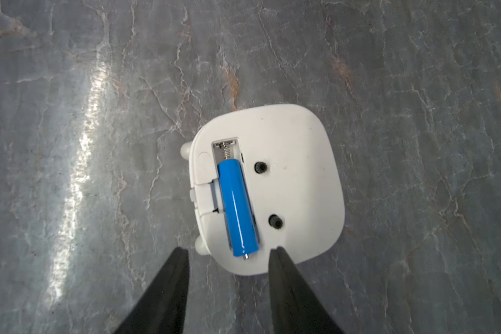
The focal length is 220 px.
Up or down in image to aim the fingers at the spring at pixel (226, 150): up
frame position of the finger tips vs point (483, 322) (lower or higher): higher
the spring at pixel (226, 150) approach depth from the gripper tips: 5.4 cm
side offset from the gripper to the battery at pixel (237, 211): right 0.5 cm
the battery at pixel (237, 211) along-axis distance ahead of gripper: 2.7 cm
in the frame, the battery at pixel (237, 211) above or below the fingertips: above
